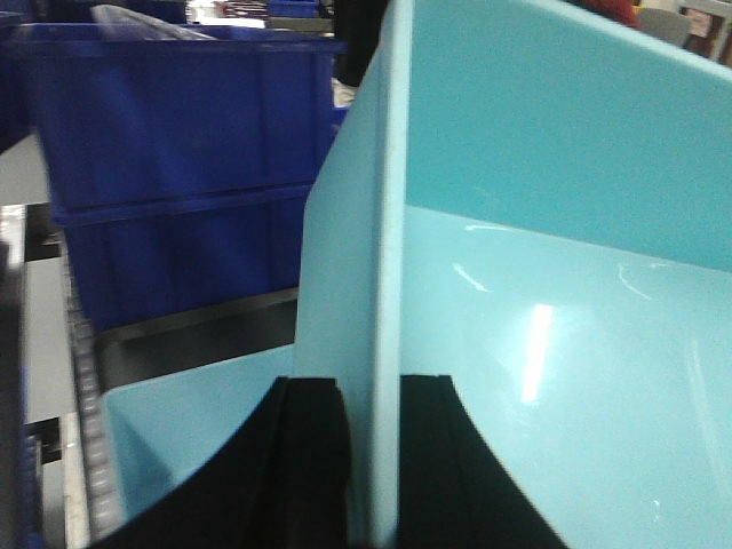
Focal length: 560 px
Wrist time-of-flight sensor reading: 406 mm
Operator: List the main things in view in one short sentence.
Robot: There are light blue plastic bins, dark blue plastic crates behind them, and black gripper fingers at the bottom.
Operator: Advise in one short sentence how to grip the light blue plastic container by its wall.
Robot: Close the fingers gently on either side of the upright wall and lift slowly so that the plastic doesn't flex or slip.
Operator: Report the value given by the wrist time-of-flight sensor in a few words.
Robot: It reads 406 mm.
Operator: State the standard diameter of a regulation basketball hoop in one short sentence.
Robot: A regulation basketball hoop is 18 inches, or about 46 centimetres, in diameter.
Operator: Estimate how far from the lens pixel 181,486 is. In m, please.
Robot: Roughly 0.079 m from the viewpoint.
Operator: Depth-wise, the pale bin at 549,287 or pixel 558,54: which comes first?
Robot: I'd say pixel 558,54.
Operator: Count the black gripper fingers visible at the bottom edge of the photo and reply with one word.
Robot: Two
